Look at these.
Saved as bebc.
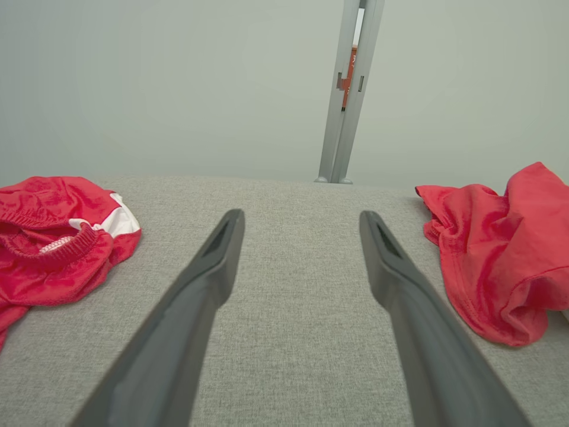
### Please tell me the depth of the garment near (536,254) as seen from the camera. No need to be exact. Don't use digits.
twenty-one centimetres

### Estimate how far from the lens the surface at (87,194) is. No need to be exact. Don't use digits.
thirty-one centimetres

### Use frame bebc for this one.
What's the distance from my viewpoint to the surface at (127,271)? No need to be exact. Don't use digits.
twenty-six centimetres

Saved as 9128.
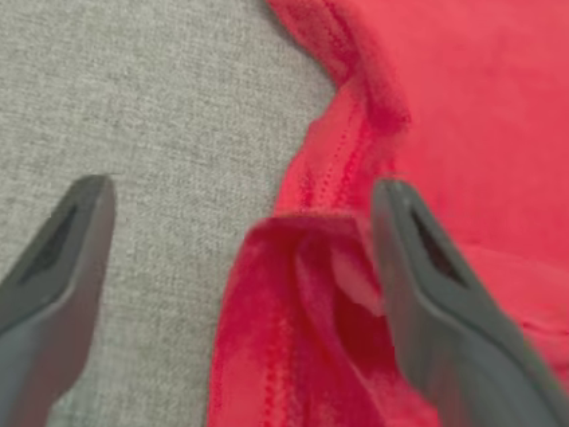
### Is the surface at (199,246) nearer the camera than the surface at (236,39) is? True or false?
true

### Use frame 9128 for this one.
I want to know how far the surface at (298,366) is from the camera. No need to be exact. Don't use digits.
fourteen centimetres

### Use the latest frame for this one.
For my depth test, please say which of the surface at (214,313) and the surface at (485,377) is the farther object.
the surface at (214,313)

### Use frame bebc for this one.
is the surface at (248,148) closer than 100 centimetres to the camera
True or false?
true

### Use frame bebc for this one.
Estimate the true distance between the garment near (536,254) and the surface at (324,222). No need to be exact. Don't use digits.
twenty centimetres

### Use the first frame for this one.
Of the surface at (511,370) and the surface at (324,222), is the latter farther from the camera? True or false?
true

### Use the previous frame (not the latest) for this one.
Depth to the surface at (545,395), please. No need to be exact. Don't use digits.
nineteen centimetres

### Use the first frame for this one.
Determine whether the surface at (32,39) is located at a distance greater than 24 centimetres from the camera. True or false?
true

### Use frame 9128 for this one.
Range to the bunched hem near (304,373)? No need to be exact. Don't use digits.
fourteen centimetres

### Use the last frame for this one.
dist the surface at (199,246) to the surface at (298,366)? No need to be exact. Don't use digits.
four centimetres

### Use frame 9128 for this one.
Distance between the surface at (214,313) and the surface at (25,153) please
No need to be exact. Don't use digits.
six centimetres

